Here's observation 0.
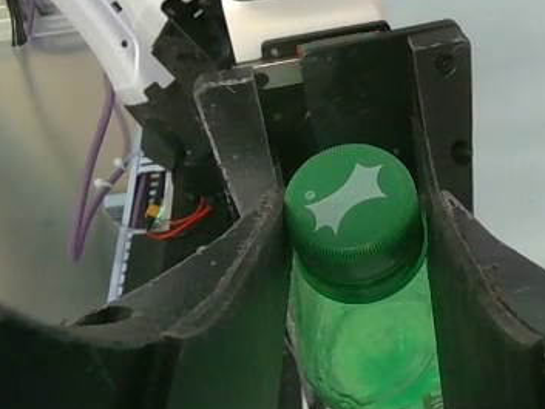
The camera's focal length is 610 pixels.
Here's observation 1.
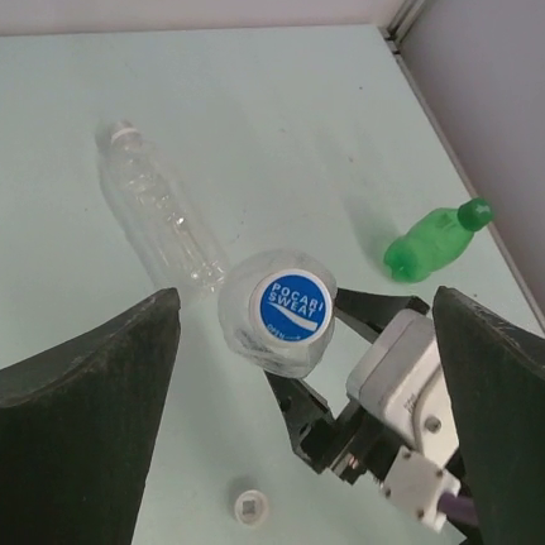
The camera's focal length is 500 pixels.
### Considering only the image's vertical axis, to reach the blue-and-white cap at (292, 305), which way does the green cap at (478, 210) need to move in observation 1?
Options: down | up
down

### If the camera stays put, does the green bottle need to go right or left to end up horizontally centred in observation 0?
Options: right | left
left

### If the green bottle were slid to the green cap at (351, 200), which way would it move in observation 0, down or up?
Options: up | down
up

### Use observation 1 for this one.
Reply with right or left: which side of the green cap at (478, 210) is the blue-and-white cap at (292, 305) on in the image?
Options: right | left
left

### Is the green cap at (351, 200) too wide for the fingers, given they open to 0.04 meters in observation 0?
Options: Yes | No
No

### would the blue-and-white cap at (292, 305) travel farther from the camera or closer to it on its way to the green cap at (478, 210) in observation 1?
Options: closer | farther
farther

